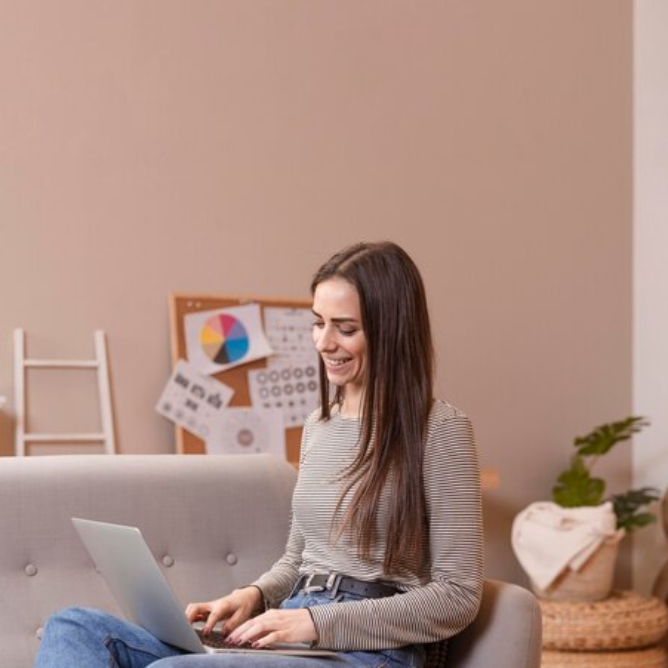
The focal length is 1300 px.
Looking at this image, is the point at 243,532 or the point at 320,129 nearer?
the point at 243,532

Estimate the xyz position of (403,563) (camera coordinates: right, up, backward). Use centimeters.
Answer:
(12, -39, -222)

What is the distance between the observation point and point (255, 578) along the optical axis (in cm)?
273

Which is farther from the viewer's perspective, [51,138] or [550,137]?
[550,137]

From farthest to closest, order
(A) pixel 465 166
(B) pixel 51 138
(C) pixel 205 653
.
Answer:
(A) pixel 465 166 → (B) pixel 51 138 → (C) pixel 205 653

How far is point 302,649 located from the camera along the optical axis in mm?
2109

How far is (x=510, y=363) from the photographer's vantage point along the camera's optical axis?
5.08m

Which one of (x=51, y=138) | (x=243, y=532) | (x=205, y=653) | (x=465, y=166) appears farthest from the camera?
(x=465, y=166)

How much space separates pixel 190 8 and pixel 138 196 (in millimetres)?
696

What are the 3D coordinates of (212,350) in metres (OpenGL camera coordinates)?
(-0.41, -0.06, -4.38)

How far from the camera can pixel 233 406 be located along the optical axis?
4.40 meters

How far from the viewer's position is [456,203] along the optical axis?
4.99 m

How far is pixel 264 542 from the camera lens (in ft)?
9.04

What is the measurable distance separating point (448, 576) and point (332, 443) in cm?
34

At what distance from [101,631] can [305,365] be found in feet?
7.89

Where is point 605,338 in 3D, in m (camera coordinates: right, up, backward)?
(1.11, -0.02, -5.32)

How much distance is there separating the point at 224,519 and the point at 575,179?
299 centimetres

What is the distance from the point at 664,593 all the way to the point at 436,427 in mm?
3115

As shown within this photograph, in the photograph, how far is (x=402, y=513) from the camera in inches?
86.9

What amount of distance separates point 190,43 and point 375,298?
95.1 inches

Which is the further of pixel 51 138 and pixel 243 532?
pixel 51 138

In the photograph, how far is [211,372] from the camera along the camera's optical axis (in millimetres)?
4364

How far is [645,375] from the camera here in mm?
5341
